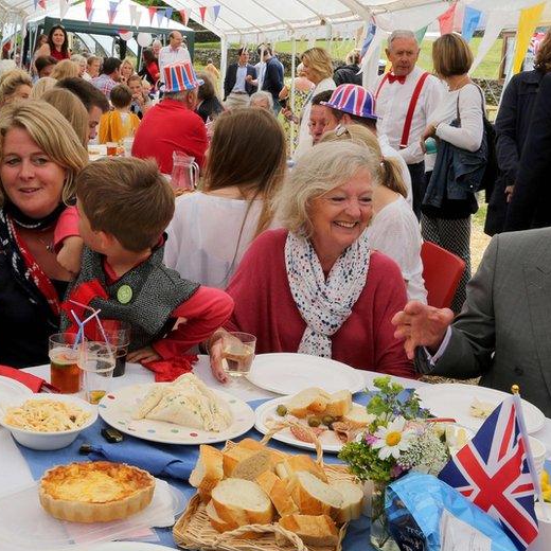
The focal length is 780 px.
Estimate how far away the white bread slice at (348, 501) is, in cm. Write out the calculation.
Opposite edges: (346, 480), (346, 522)
Actual size ≈ 8.6 cm
Apparent size = 522 - 480 = 42 px
Distance = focal length * actual size / apparent size = 780 * 8.6 / 42 = 159.7 cm
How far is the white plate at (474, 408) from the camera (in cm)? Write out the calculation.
Opposite edges: (418, 394), (546, 422)
Actual size ≈ 40.0 cm
Apparent size = sqrt((546 - 418)^2 + (422 - 394)^2) = 131 px
Distance = focal length * actual size / apparent size = 780 * 40.0 / 131 = 238.2 cm
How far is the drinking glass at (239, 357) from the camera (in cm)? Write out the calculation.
Opposite edges: (238, 331), (238, 377)
Actual size ≈ 14.2 cm
Apparent size = 377 - 331 = 46 px
Distance = focal length * actual size / apparent size = 780 * 14.2 / 46 = 240.8 cm
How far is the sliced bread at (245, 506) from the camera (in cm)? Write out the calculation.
Opposite edges: (210, 503), (272, 503)
Actual size ≈ 12.5 cm
Apparent size = 272 - 210 = 62 px
Distance = focal length * actual size / apparent size = 780 * 12.5 / 62 = 157.3 cm
